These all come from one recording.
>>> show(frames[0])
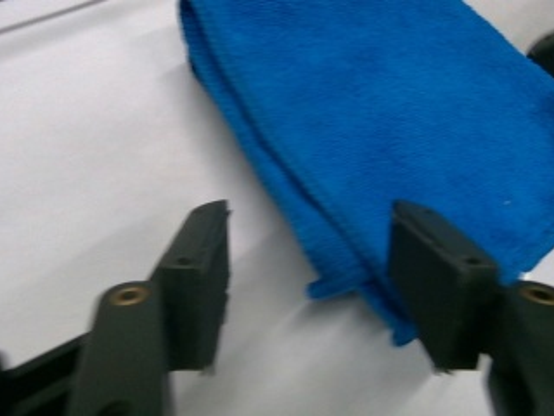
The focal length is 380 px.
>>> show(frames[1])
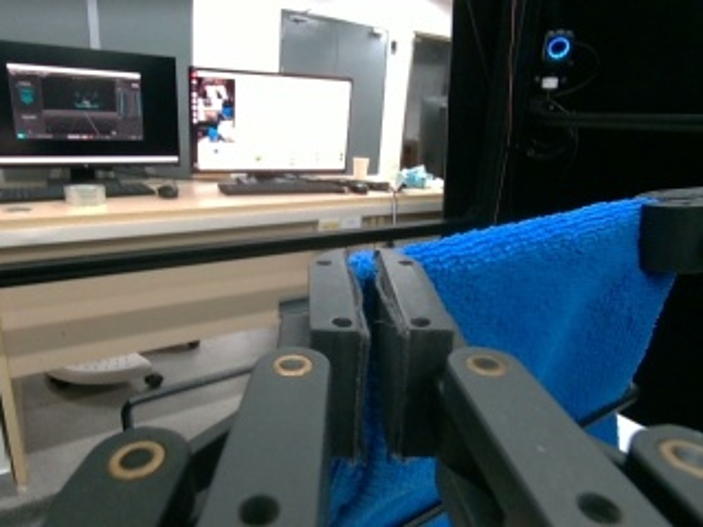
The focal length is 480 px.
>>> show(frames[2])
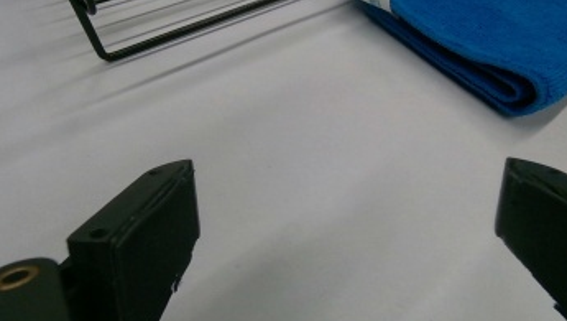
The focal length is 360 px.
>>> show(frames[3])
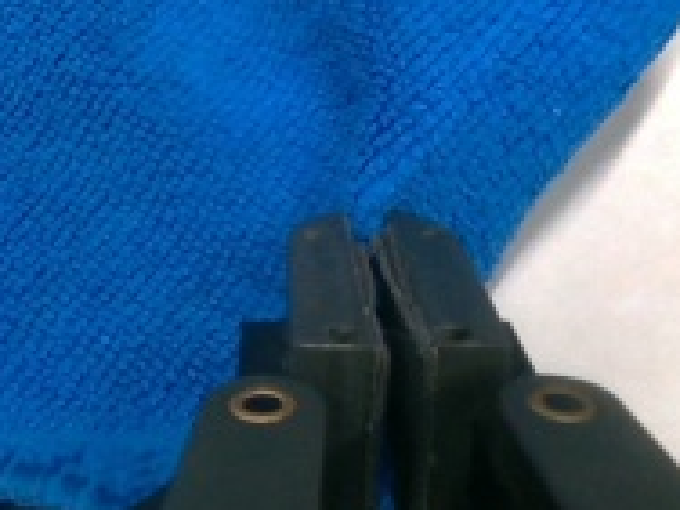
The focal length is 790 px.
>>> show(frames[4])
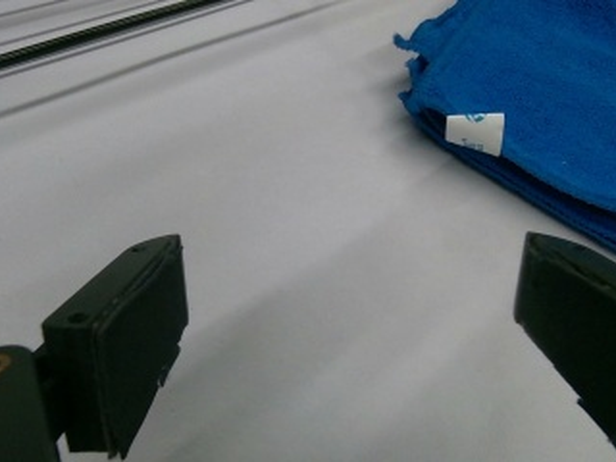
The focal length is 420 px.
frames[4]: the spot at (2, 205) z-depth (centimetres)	14
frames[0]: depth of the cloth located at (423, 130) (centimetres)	15
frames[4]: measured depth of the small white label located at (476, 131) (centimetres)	16
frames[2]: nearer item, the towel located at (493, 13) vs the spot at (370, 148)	spot at (370, 148)
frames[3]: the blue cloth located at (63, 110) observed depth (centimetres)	11
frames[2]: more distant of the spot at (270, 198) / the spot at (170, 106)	spot at (170, 106)
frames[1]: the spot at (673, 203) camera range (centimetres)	17
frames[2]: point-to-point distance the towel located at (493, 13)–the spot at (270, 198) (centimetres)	19
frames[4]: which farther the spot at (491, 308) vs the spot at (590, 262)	spot at (491, 308)
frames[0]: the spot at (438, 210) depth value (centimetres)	13
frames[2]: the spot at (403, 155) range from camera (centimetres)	17
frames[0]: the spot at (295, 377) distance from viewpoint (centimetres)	12
